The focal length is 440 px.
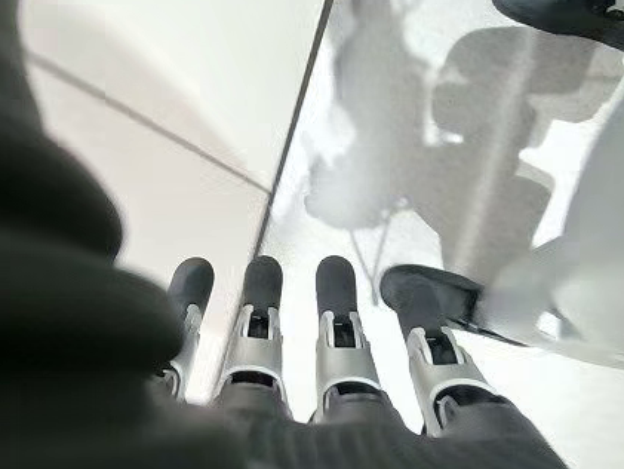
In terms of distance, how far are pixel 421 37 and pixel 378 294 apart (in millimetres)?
318

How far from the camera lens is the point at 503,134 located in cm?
55.0

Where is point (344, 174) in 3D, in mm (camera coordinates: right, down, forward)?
(41, -76, 580)

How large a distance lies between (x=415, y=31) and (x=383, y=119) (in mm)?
112

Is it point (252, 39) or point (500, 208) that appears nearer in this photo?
point (252, 39)

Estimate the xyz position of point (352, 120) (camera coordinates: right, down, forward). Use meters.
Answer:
(0.049, -0.143, 0.585)

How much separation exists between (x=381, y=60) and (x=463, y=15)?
0.10m

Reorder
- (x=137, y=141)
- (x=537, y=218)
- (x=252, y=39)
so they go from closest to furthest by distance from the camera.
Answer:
(x=137, y=141)
(x=252, y=39)
(x=537, y=218)

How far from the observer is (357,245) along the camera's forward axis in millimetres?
567

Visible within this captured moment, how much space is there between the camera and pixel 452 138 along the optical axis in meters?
0.56

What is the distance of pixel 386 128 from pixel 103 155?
1.324ft

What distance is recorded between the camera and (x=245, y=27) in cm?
36.2

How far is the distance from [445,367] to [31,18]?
21.4 centimetres

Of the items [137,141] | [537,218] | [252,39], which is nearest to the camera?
[137,141]

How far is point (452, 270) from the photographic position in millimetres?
542

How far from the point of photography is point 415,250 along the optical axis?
555 mm

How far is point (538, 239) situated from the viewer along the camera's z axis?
53.0cm

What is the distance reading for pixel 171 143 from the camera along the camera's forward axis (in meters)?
0.30

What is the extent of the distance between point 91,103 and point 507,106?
0.48 meters

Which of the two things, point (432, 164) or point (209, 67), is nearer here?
point (209, 67)

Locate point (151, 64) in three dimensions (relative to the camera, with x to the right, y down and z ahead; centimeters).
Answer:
(-9.7, -10.2, 26.4)

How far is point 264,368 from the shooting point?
0.09m

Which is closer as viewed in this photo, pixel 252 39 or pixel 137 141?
pixel 137 141
